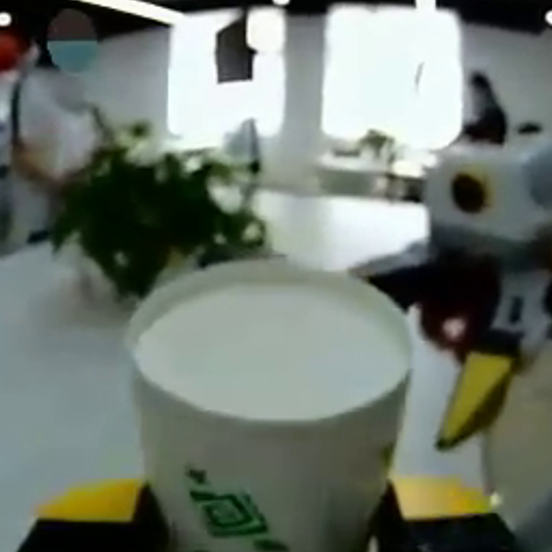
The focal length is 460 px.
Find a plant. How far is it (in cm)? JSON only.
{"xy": [147, 212], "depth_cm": 72.8}
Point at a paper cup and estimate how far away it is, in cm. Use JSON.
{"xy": [272, 363], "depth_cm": 8.0}
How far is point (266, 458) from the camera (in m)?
0.071
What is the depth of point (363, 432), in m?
0.073
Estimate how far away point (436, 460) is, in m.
0.478
